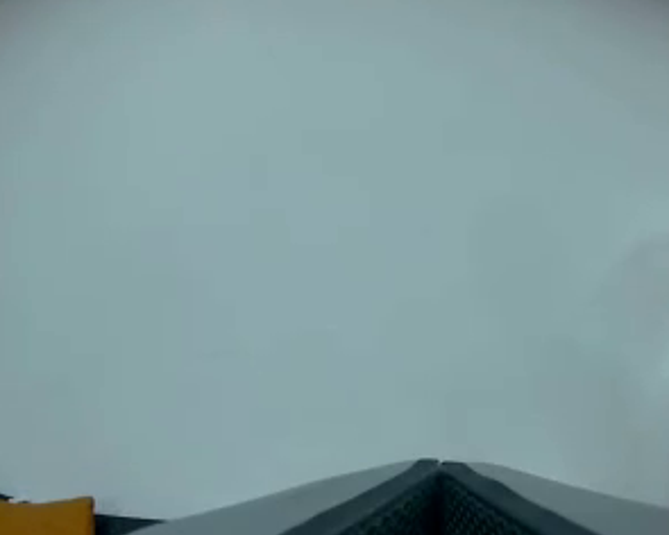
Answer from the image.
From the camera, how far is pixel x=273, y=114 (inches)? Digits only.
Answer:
31.9
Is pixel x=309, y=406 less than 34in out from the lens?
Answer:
Yes
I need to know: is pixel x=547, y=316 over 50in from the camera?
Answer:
No
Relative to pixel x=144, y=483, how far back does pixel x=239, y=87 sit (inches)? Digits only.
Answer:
7.1
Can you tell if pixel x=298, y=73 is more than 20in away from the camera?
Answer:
Yes
